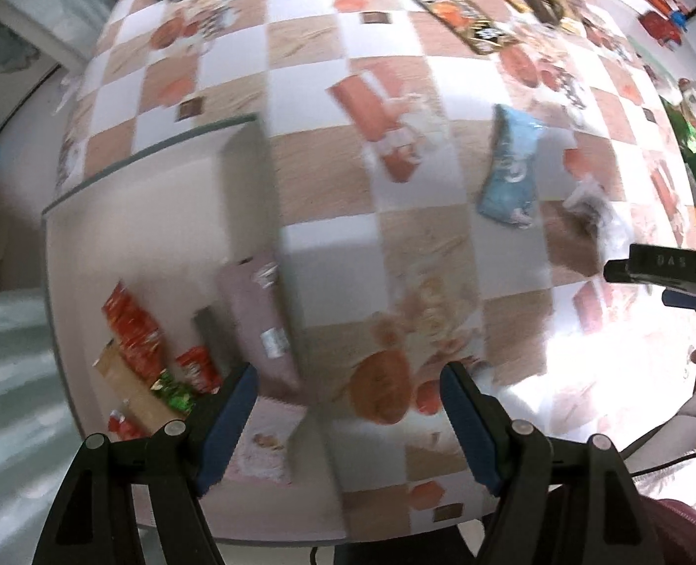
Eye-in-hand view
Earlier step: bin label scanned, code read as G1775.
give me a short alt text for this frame A gripper's view of a checkered tablecloth with a pale bin of wrapped items on the left and a few loose packets on the right.
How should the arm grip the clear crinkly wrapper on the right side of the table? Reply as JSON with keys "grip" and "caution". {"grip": "light pinch on a raised fold", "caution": "it is see-through and shiny, so its edges may be hard to detect"}
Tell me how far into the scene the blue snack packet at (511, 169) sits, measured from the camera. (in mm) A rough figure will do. 200 millimeters
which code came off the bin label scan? G1775
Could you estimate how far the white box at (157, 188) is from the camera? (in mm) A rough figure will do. 184 millimeters
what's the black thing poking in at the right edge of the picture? It's the tip of another dark gripper or tool, with pale lettering on its side.
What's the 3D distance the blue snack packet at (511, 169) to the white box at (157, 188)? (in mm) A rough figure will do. 265 millimeters
